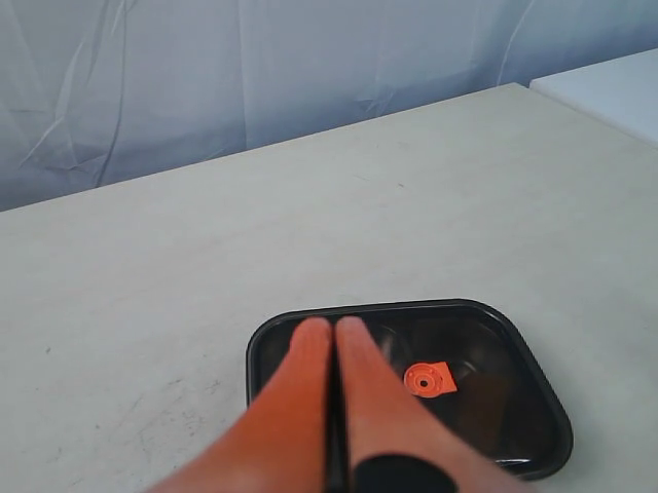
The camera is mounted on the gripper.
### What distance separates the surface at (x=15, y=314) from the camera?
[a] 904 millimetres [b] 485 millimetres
[b]

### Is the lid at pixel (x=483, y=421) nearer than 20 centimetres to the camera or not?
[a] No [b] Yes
[a]

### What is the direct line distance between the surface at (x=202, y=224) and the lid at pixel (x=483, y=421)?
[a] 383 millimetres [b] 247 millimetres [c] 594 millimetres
[a]

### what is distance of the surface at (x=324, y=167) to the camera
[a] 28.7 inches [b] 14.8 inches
[a]

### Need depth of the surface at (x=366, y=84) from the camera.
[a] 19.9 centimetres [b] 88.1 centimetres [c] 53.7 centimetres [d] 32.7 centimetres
[b]

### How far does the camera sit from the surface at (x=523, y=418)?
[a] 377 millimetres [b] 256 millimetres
[a]

